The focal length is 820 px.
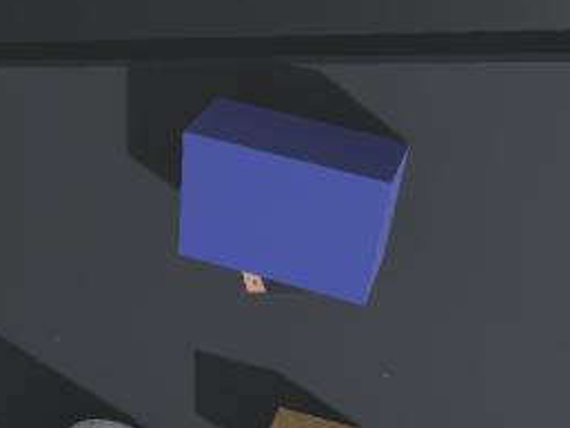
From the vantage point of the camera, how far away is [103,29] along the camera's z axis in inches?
53.36

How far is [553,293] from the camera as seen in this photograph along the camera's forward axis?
28.9cm

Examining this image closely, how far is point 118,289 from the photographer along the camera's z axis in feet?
1.152

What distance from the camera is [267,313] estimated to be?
1.092ft

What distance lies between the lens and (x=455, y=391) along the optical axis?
0.323m

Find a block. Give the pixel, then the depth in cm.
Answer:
(289, 198), 26.8 cm
